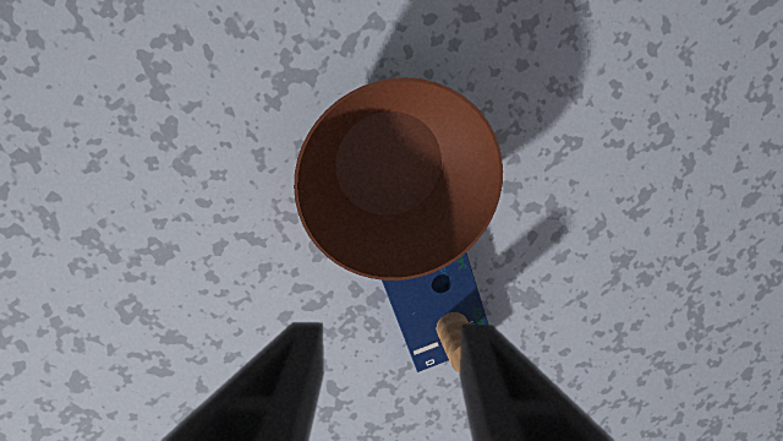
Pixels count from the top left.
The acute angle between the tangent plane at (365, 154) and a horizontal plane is 0°.
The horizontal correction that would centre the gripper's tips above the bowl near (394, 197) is 5 centimetres.
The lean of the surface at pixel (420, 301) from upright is 90°.
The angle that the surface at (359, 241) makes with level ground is 58°.
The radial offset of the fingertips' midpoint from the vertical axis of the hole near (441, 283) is 13 centimetres.
